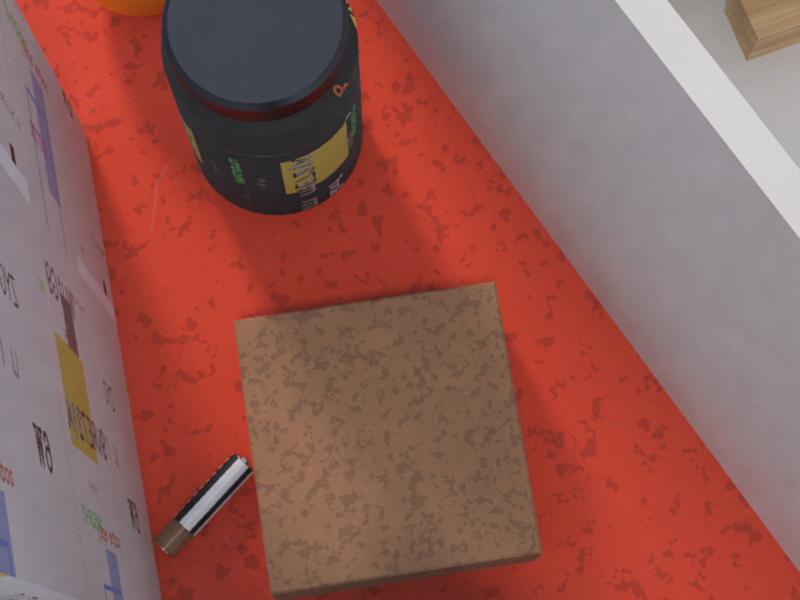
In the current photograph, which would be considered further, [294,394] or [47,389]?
[294,394]

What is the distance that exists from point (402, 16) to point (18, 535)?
1.101 ft

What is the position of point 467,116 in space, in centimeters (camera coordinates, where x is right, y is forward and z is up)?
(2.7, 67.2, 7.3)

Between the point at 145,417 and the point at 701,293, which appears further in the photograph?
the point at 145,417

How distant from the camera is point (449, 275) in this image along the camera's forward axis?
66.3cm

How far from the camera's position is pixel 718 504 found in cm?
64.3

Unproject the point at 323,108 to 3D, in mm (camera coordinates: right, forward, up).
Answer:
(-26, 573, 65)

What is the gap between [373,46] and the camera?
68.6 cm

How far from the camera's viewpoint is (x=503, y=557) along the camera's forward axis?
0.60 meters

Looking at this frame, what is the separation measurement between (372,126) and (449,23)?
7.7 centimetres

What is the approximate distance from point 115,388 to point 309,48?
5.85 inches

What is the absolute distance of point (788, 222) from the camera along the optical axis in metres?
0.44

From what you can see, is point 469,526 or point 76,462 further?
point 469,526

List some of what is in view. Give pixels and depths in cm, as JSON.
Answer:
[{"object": "jar", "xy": [267, 96], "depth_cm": 55.4}]

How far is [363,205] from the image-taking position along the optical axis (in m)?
0.67

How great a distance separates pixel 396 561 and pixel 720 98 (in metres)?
0.23

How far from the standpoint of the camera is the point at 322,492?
60.6 centimetres

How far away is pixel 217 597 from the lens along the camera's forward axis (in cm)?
63.4
